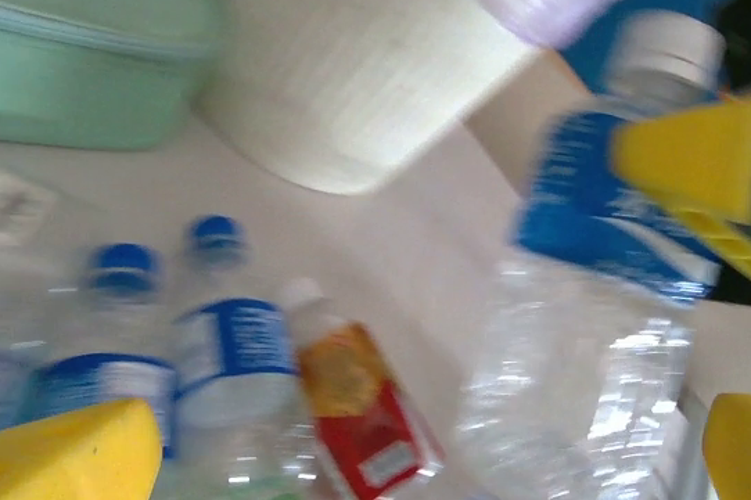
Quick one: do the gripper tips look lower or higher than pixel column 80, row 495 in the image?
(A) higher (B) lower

A

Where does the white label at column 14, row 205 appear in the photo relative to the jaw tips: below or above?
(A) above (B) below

A

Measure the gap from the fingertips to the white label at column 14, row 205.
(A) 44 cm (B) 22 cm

B

